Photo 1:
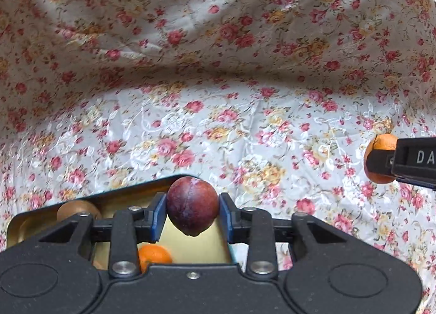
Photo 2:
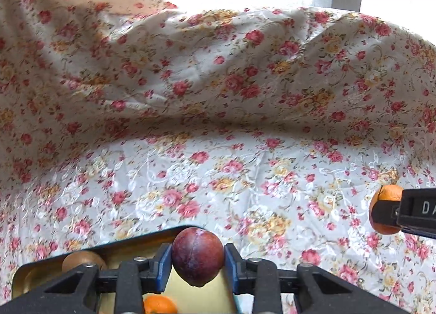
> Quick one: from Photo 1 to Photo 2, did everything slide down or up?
down
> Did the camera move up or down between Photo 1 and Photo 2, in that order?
up
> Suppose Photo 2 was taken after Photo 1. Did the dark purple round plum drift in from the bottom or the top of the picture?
the top
